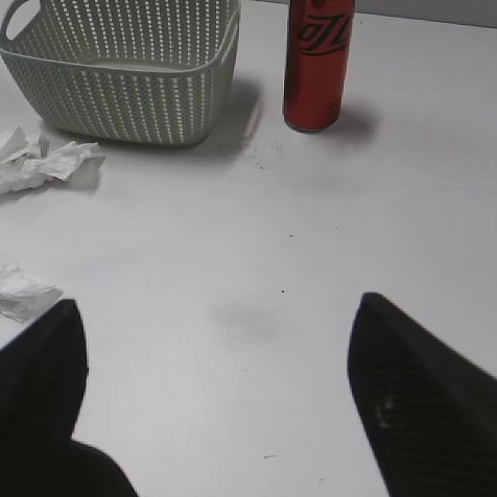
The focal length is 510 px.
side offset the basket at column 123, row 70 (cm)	left by 7
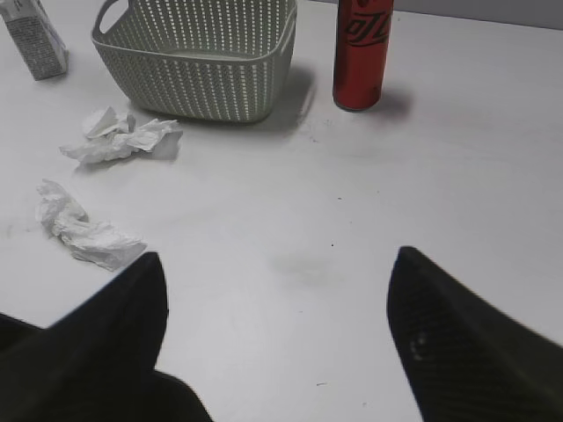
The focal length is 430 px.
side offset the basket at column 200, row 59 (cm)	left by 7
